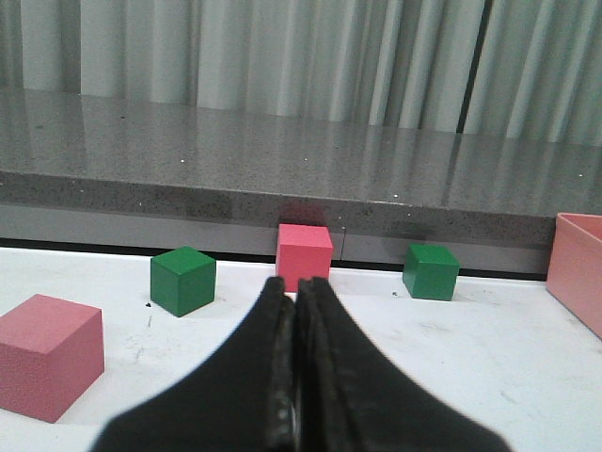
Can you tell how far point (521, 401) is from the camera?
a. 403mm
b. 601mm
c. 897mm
a
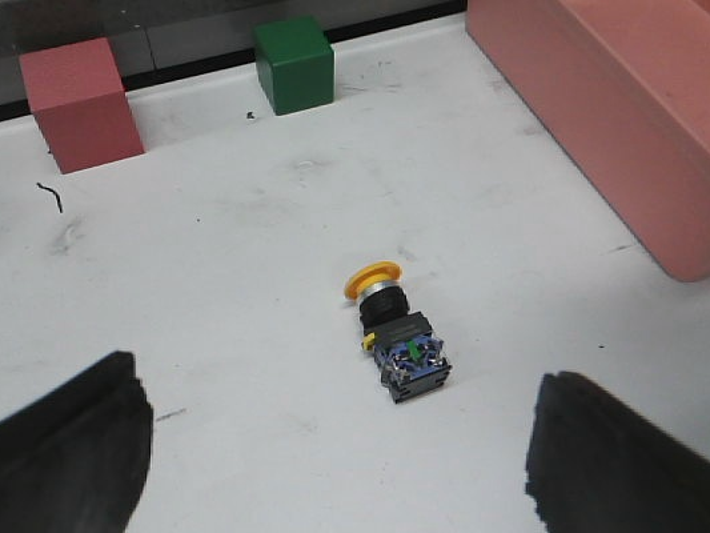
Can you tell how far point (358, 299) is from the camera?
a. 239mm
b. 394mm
b
